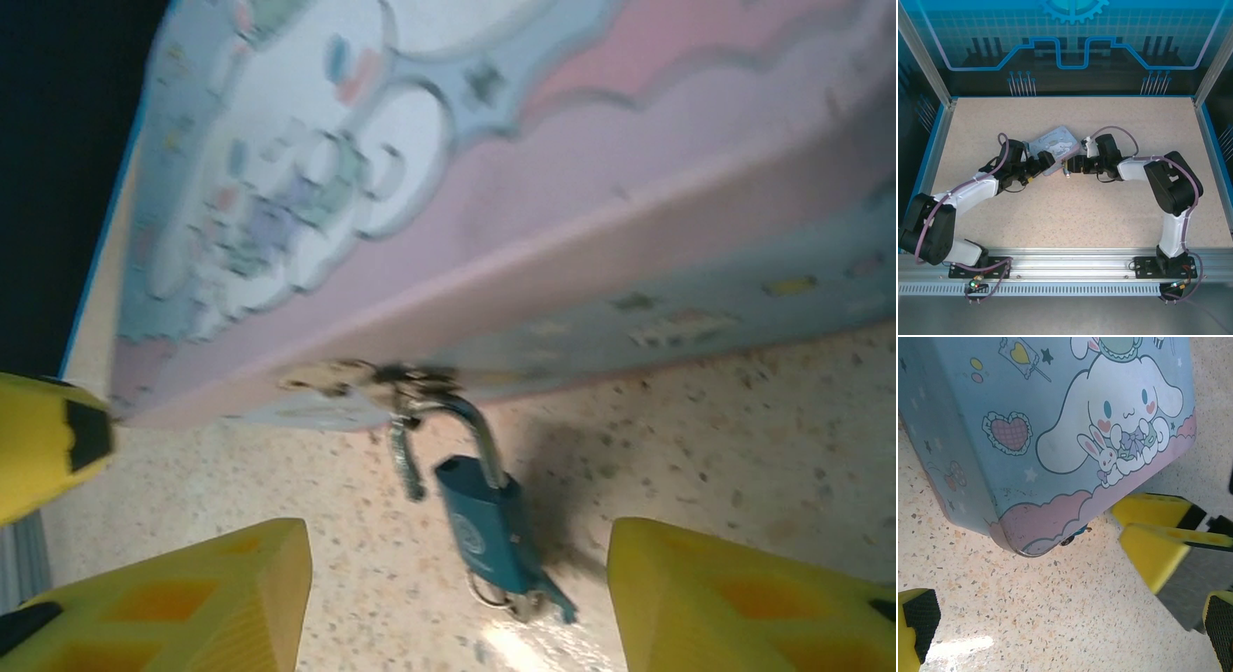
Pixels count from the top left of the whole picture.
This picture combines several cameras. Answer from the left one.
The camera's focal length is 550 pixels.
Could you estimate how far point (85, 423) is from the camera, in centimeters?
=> approx. 17.4 cm
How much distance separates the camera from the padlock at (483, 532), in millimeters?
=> approx. 117 mm
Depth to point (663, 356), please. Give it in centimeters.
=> approx. 10.5 cm
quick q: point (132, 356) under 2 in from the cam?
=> no
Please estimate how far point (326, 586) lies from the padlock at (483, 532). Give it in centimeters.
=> approx. 9.3 cm
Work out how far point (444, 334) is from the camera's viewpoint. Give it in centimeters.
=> approx. 7.8 cm
